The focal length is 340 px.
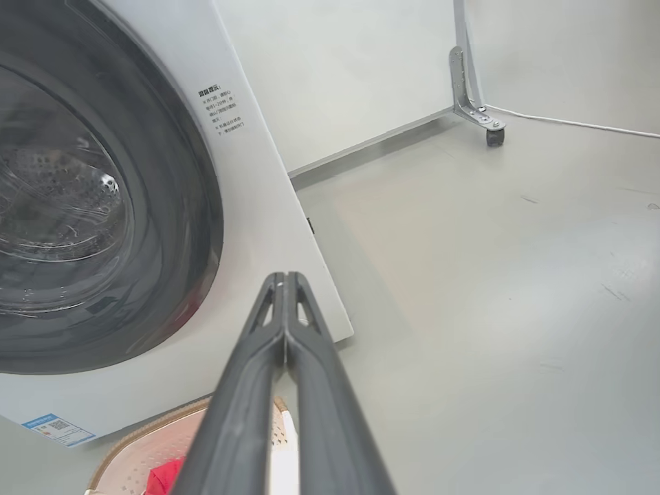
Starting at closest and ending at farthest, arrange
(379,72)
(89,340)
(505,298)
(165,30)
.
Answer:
(165,30) < (89,340) < (505,298) < (379,72)

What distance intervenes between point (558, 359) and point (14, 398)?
0.821 metres

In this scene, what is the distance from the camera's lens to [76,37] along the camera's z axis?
0.266 m

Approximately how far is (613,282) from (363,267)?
42.2 cm

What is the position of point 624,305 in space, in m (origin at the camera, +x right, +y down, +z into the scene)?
(0.426, 0.085, 0.514)

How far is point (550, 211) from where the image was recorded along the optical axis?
711mm

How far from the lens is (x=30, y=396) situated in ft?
1.560

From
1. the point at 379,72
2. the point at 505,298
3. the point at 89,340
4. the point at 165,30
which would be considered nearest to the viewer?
the point at 165,30

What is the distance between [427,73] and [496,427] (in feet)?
2.920

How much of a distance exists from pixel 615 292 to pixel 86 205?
750 mm

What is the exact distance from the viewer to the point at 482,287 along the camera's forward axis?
0.621m

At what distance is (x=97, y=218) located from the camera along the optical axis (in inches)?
15.85

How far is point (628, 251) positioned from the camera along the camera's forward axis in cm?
58.3

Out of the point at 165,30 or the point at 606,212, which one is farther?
the point at 606,212

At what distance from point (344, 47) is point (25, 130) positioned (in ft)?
2.488

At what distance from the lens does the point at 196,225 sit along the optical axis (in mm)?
375

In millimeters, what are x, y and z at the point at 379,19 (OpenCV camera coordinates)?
(117, -556, 880)

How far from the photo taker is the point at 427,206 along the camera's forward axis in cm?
85.8

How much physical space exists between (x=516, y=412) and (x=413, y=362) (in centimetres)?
15.3

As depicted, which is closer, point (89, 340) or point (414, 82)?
point (89, 340)

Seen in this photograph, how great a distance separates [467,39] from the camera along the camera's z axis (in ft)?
3.177

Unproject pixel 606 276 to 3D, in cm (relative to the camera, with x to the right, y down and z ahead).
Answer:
(43.3, 4.7, 56.1)

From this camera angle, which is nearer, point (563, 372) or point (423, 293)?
point (563, 372)
